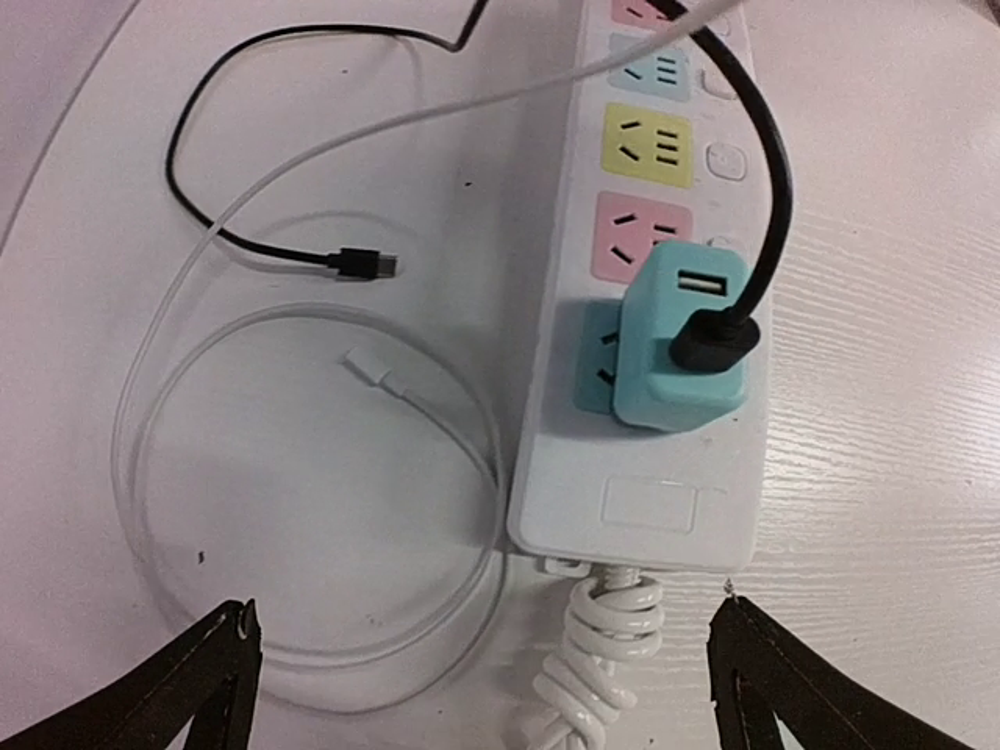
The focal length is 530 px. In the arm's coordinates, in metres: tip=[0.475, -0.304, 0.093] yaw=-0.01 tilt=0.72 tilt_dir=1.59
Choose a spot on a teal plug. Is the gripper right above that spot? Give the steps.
Teal plug: at (685, 277)
Going straight down, the gripper lands at: (489, 585)
Offset right in the image ≈ 0.047 m
Offset up in the image ≈ 0.077 m
Image right, in the arm's axes = (cos(yaw), sin(yaw)) = (cos(-0.01), sin(-0.01)) = (1.000, -0.010)
Image up, in the arm's axes = (-sin(yaw), cos(yaw)) = (0.010, 1.000)
Move = offset right × image right + offset up × image up = 0.047 × (1.000, -0.010) + 0.077 × (0.010, 1.000) = (0.048, 0.077) m
Target = tip + move = (0.475, -0.304) + (0.048, 0.077) = (0.523, -0.227) m
Distance to move = √(0.048² + 0.077²) = 0.091 m
Lined up (within 0.02 m)? 0.091 ≥ 0.02, so no
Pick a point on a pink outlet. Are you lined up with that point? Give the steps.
Pink outlet: at (633, 225)
Going straight down, the gripper lands at: (489, 585)
Offset right in the image ≈ 0.049 m
Offset up in the image ≈ 0.116 m
Image right, in the arm's axes = (cos(yaw), sin(yaw)) = (cos(-0.01), sin(-0.01)) = (1.000, -0.010)
Image up, in the arm's axes = (-sin(yaw), cos(yaw)) = (0.010, 1.000)
Move = offset right × image right + offset up × image up = 0.049 × (1.000, -0.010) + 0.116 × (0.010, 1.000) = (0.050, 0.116) m
Target = tip + move = (0.475, -0.304) + (0.050, 0.116) = (0.525, -0.188) m
Distance to move = √(0.050² + 0.116²) = 0.126 m
Lined up (within 0.02 m)? 0.126 ≥ 0.02, so no
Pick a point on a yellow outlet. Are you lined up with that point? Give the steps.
Yellow outlet: at (647, 144)
Going straight down, the gripper lands at: (489, 585)
Offset right in the image ≈ 0.058 m
Offset up in the image ≈ 0.152 m
Image right, in the arm's axes = (cos(yaw), sin(yaw)) = (cos(-0.01), sin(-0.01)) = (1.000, -0.010)
Image up, in the arm's axes = (-sin(yaw), cos(yaw)) = (0.010, 1.000)
Move = offset right × image right + offset up × image up = 0.058 × (1.000, -0.010) + 0.152 × (0.010, 1.000) = (0.060, 0.151) m
Target = tip + move = (0.475, -0.304) + (0.060, 0.151) = (0.535, -0.153) m
Distance to move = √(0.060² + 0.151²) = 0.162 m
Lined up (within 0.02 m)? 0.162 ≥ 0.02, so no
